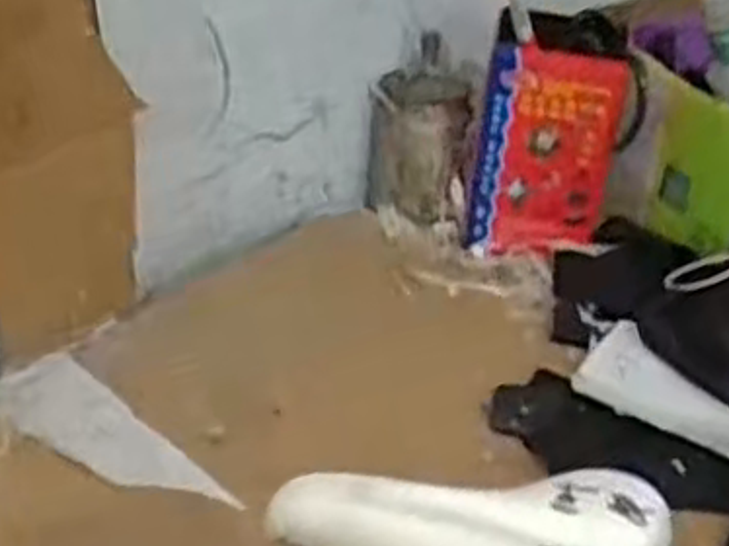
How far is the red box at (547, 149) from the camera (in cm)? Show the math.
Edge pixels: (560, 51), (525, 253)
Actual span ~ 17.9 cm
Span in the image = sqrt((560 - 525)**2 + (253 - 51)**2) = 205 px
Focal length ~ 1220 px
Distance from the camera = focal length * actual span / span in the image = 1220 * 17.9 / 205 = 106.5 cm
